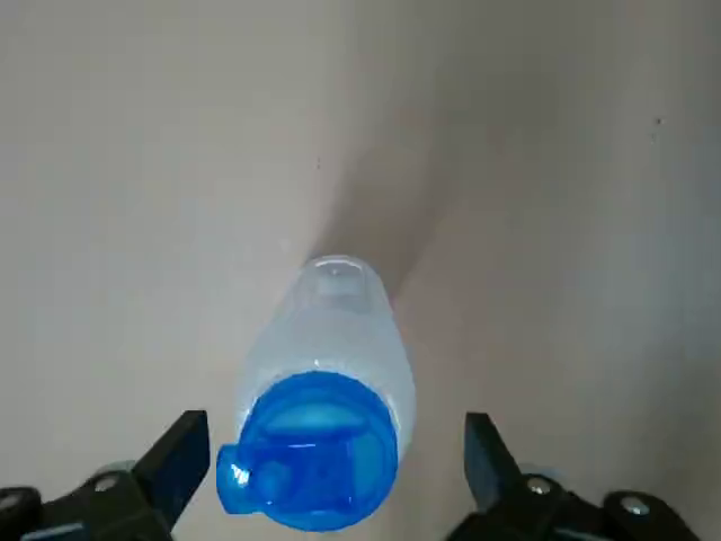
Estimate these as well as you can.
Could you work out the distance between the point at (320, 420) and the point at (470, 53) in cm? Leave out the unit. 33.5
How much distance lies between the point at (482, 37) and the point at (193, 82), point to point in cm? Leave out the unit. 24.5
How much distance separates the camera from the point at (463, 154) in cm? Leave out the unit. 38.1
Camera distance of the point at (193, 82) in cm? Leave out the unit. 36.1
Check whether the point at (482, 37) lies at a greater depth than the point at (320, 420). yes
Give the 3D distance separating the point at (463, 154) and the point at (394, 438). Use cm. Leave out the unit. 28.2
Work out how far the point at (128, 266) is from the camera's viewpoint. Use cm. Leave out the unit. 38.7
